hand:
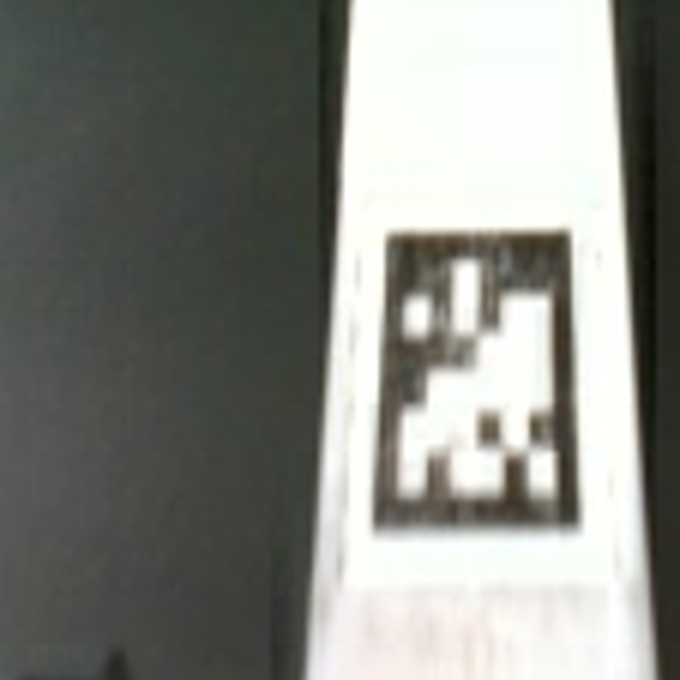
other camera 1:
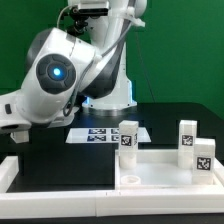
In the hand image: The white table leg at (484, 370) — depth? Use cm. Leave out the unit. 9
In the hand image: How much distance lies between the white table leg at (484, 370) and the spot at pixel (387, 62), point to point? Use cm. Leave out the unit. 3
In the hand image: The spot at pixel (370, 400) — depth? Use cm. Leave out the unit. 10
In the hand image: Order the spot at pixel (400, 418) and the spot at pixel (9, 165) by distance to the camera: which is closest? spot at pixel (400, 418)
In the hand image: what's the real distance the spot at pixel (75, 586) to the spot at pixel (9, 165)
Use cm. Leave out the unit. 5
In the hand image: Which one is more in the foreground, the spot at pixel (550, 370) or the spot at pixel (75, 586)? spot at pixel (550, 370)
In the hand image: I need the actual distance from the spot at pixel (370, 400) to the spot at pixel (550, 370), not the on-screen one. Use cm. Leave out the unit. 2
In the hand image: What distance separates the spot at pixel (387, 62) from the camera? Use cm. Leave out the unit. 11
